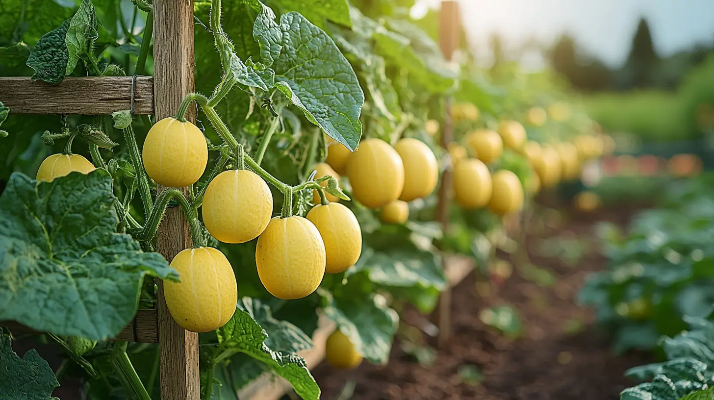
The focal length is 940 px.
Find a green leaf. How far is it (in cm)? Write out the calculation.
Pixel: (318, 79)
Edge pixels: (283, 15), (355, 148)
Span in pixels = √((355 − 283)² + (148 − 15)²) = 151 px
True span ≈ 18.5 cm
Distance from the camera = focal length × true span ÷ span in pixels = 940 × 18.5 ÷ 151 = 115.2 cm
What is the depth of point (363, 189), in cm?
142.0
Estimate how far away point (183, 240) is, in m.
1.139
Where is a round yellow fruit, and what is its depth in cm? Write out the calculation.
Pixel: (201, 290)
Edge pixels: (201, 331), (202, 247)
Span in pixels = √((202 − 201)² + (331 − 247)²) = 84 px
True span ≈ 9.6 cm
Distance from the camera = focal length × true span ÷ span in pixels = 940 × 9.6 ÷ 84 = 107.4 cm
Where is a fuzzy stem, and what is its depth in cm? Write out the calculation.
Pixel: (139, 170)
Edge pixels: (128, 126), (149, 213)
Span in pixels = √((149 − 128)² + (213 − 126)²) = 89 px
True span ≈ 10.8 cm
Distance from the camera = focal length × true span ÷ span in pixels = 940 × 10.8 ÷ 89 = 114.1 cm
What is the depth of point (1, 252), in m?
1.001
